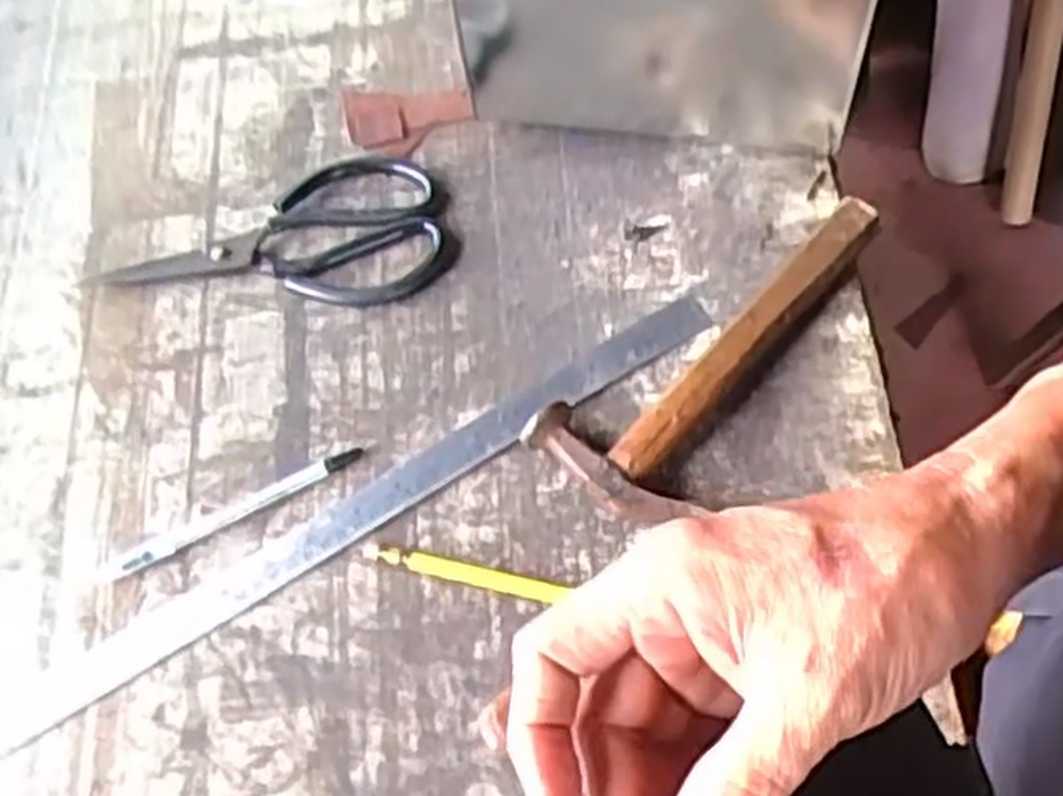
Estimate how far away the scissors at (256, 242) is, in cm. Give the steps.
Edge pixels: (96, 282), (450, 194)
True size across the line of sight ~ 22.0 cm
Size in pixels = sqrt((450 - 96)**2 + (282 - 194)**2) = 365 px
Focal length ~ 1080 px
Depth = focal length * true size / size in pixels = 1080 * 22.0 / 365 = 65.1 cm
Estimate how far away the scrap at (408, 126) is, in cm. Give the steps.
Edge pixels: (344, 117), (473, 117)
True size across the line of sight ~ 8.3 cm
Size in pixels = 473 - 344 = 129 px
Depth = focal length * true size / size in pixels = 1080 * 8.3 / 129 = 69.5 cm
